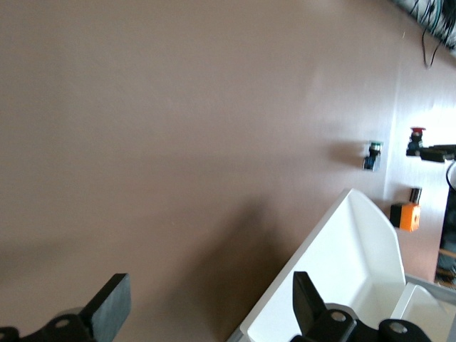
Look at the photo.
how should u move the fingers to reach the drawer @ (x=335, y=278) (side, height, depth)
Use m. 0.184 m to the right; 0.137 m down; 0.281 m forward.
